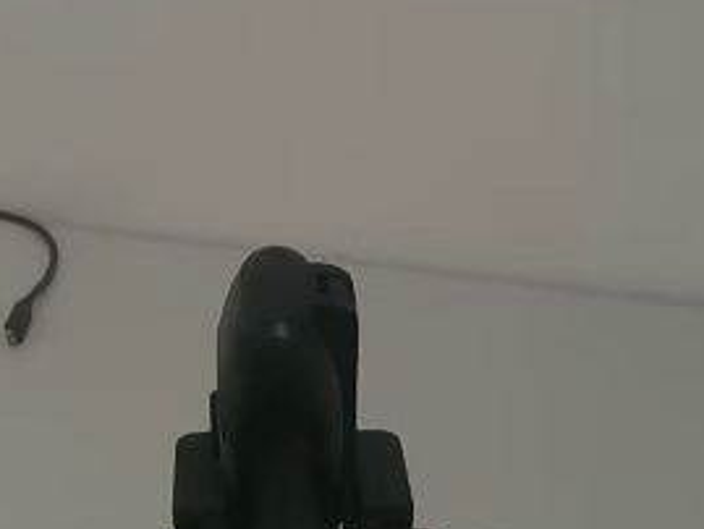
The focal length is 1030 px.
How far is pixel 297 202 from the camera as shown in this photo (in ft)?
1.981

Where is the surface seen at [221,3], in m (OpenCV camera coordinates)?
(-0.071, -0.140, 0.548)

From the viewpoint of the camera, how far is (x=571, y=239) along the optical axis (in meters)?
0.593

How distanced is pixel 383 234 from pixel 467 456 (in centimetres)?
18.8

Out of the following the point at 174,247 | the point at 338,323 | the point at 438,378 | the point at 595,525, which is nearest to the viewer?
the point at 338,323

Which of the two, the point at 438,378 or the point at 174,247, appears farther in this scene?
the point at 174,247

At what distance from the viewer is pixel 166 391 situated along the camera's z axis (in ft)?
1.549

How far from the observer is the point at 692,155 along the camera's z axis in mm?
561

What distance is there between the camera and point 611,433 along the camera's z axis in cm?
47.7

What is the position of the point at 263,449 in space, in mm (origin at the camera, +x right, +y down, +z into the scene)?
(-14, 28, 154)

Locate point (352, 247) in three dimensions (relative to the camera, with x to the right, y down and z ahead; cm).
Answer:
(-0.1, -1.0, 61.3)

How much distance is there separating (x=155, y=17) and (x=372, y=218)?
16.8 centimetres

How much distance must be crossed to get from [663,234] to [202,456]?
0.466 m

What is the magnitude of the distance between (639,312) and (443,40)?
0.594 feet

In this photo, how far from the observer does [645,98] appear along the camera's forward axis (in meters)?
0.548

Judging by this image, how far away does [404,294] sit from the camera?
1.863 ft

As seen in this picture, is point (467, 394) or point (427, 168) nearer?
point (467, 394)

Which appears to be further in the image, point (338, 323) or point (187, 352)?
point (187, 352)

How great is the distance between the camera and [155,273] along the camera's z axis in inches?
22.33

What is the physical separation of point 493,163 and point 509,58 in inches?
2.37

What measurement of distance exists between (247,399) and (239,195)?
0.460 meters

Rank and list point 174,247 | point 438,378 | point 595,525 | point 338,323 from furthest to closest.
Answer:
point 174,247 → point 438,378 → point 595,525 → point 338,323

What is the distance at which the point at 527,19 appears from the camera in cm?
53.4
